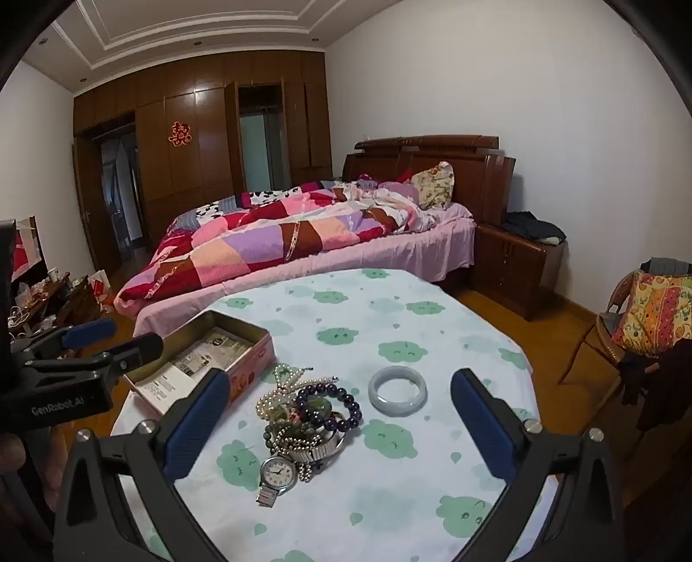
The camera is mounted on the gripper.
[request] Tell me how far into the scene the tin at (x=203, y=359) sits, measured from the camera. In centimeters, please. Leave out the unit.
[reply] 37.5
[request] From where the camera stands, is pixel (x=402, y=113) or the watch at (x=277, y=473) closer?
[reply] watch at (x=277, y=473)
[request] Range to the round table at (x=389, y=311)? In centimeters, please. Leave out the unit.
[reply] 46.2
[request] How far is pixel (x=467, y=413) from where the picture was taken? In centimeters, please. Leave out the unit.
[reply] 8.9
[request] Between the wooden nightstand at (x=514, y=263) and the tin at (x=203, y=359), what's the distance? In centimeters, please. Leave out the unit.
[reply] 157.7
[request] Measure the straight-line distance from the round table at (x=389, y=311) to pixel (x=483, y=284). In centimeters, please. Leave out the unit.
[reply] 138.8
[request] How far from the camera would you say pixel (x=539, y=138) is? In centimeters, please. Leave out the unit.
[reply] 111.0
